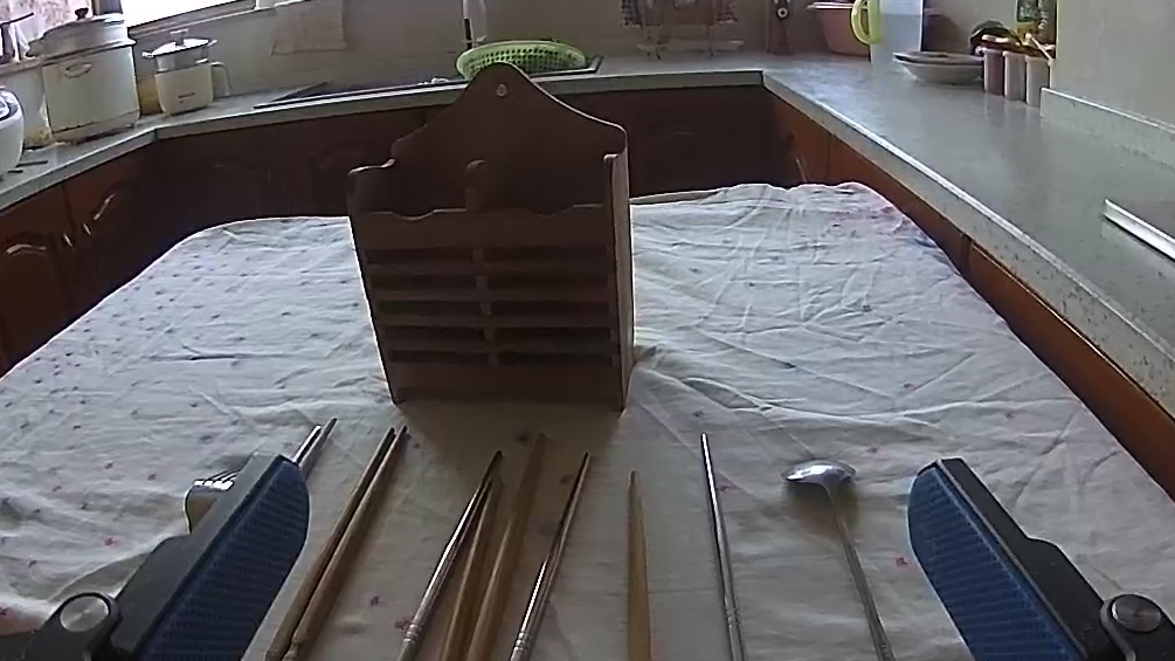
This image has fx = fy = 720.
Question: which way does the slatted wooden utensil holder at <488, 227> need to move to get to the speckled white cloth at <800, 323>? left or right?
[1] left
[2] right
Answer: [2]

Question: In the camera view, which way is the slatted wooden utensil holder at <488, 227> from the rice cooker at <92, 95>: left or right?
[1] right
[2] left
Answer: [1]

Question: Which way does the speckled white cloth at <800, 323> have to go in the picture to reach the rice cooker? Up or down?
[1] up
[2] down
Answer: [1]

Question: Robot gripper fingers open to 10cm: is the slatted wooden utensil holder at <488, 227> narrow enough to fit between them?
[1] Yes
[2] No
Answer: [2]

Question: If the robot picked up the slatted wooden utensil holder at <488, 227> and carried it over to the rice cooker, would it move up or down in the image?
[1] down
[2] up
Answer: [2]

